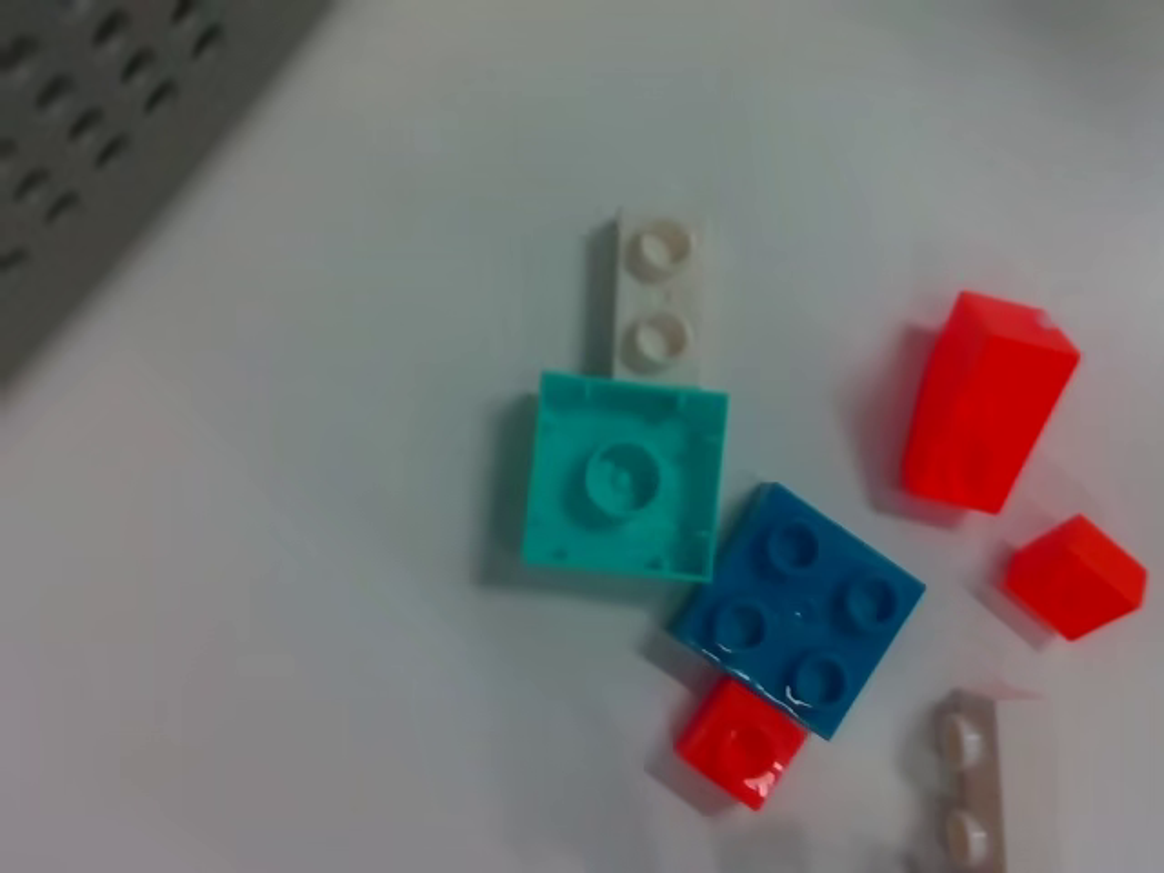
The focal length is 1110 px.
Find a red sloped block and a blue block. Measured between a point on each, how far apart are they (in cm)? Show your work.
Red sloped block: pixel (984, 399), depth ≈ 18.2 cm
Blue block: pixel (797, 606), depth ≈ 18.6 cm
Offset across the image ≈ 4.6 cm
Depth offset = 18.6 - 18.2 = 0.4 cm
Distance = √(offset across the image² + depth offset²) = √(4.6² + 0.4²) = 4.6 cm
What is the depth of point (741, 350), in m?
0.197
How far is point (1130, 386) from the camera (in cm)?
20.2
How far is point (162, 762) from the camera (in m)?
0.185
